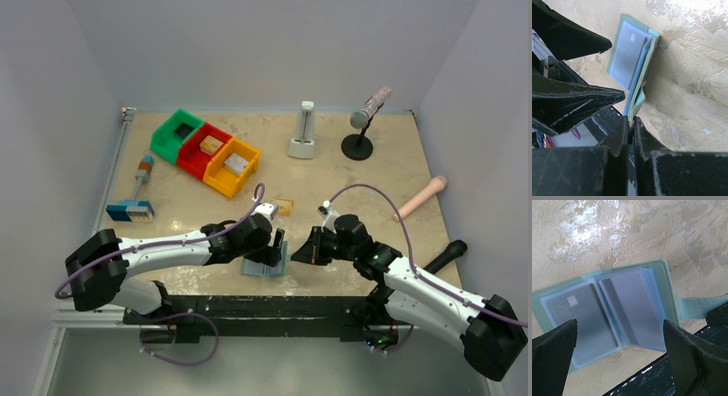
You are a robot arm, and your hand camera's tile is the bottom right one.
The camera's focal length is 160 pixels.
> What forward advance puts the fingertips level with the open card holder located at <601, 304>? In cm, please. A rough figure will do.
4
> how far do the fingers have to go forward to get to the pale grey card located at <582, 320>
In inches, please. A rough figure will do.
1
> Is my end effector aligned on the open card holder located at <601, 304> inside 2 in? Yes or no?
Yes.
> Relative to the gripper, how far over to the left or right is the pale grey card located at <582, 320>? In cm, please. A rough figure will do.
left 4
